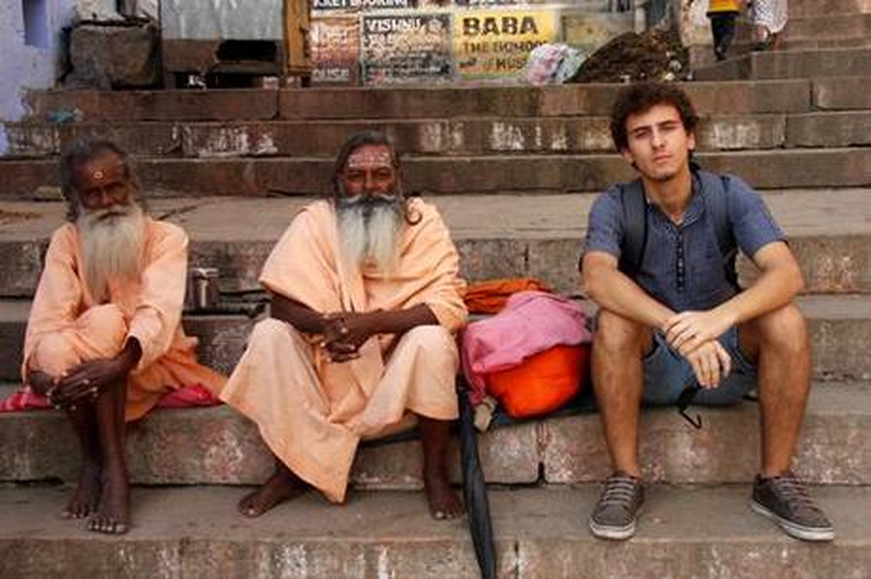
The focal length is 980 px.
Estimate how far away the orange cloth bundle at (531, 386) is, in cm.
343.4
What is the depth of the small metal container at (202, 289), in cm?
417.6
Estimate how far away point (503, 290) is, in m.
4.113
